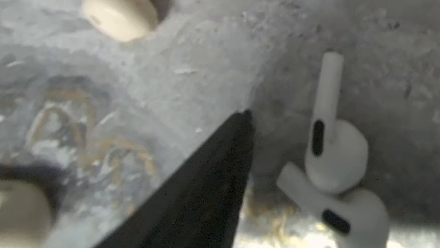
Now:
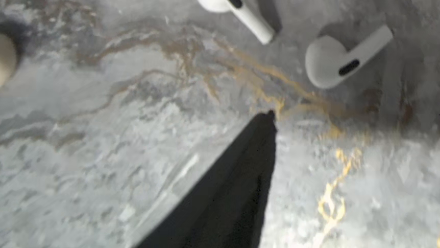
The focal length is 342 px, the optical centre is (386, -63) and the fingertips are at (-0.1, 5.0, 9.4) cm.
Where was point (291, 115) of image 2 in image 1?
out of view
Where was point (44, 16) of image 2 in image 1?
[85, 158]
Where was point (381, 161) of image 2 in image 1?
out of view
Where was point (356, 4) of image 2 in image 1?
out of view
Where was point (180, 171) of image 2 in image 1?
out of view
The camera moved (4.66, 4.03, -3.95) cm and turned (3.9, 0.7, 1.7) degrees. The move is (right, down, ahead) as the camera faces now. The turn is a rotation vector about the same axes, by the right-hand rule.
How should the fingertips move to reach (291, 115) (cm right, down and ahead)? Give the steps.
In image 1: out of view, so can't triangulate
Depth by eye ~ 12.8 cm
Right of the camera ~ -3.6 cm
Down from the camera ~ 6.2 cm
Offset = (right, down, depth) - fingertips = (-3.6, 6.2, 12.8) - (-0.1, 5.0, 9.4) = (-3.5, 1.2, 3.4) cm
Between the fingers? no
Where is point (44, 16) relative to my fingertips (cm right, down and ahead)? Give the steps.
In image 1: (85, 158)
Lens distortion: small
With the camera's turn undone = (85, 158) rotated by (-3.9, -0.7, -1.7) degrees = (70, 205)
Shift in y = 205 - 16 = 189 px
Pixels from centre = 205 - (-63) = 268 px
Depth = (focal length * move down - pixels from centre * move ahead) / shift = (342 * 4.03 - 268 * (-3.95)) / 189 = (1378.26 - (-1058.6)) / 189 = 2436.86 / 189 = 12.9 cm
Right of the camera ~ -12.9 cm
Down from the camera ~ 2.8 cm
Offset = (right, down, depth) - fingertips = (-12.9, 2.8, 12.9) - (-0.1, 5.0, 9.4) = (-12.8, -2.2, 3.5) cm
Between the fingers? no
